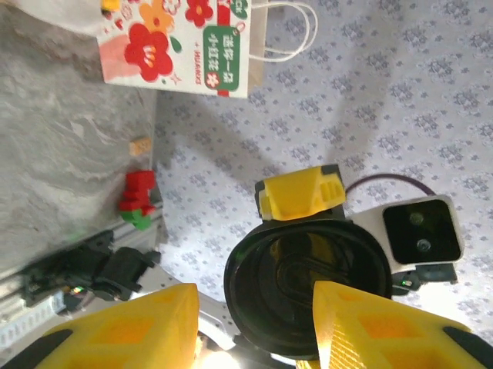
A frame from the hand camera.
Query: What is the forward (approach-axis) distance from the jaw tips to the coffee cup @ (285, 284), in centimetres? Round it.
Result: About 6 cm.
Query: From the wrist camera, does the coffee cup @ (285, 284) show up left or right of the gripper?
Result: right
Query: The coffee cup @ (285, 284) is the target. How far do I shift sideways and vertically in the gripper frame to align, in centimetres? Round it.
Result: Right by 2 cm and down by 6 cm.
